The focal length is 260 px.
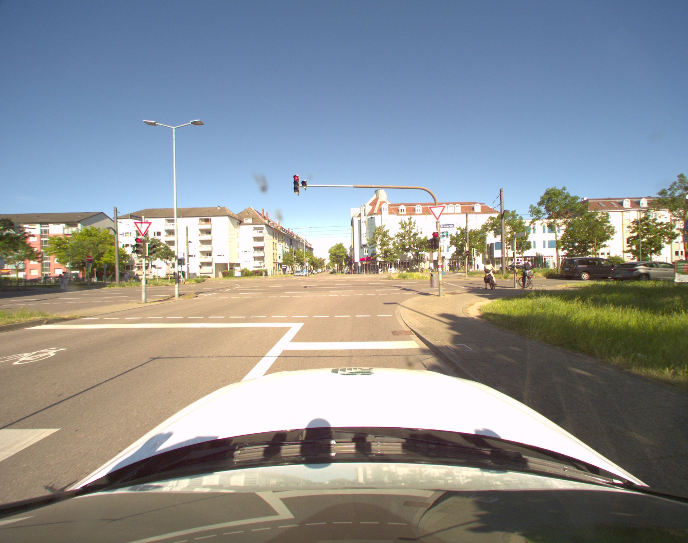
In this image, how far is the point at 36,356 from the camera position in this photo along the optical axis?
186 inches

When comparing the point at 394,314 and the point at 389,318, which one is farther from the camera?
the point at 394,314

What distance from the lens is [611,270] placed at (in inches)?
719

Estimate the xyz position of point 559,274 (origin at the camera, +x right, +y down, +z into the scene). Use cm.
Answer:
(1760, 38, 2149)

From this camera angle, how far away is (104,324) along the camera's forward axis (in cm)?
760

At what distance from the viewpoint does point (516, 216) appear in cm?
3289

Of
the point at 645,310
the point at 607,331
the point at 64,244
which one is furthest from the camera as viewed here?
the point at 64,244

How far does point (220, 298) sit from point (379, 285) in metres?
11.3

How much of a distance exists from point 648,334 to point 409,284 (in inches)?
663

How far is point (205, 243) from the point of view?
6327cm

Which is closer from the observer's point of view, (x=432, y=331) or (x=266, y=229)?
(x=432, y=331)

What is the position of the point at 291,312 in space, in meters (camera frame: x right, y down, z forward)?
(-2.06, 1.52, 9.22)

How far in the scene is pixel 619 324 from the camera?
173 inches

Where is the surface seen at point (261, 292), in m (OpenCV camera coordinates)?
(-5.92, 1.51, 17.47)

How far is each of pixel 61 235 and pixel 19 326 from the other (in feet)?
267

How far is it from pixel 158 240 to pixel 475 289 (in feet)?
189

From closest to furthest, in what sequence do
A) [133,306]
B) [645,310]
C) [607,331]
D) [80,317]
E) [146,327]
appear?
1. [607,331]
2. [645,310]
3. [146,327]
4. [80,317]
5. [133,306]

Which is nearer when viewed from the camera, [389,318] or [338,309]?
[389,318]

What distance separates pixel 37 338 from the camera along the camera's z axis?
6.14 m

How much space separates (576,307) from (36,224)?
322ft

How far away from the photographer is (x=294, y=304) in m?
11.2

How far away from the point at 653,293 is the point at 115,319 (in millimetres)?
17619

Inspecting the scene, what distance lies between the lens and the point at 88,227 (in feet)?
209
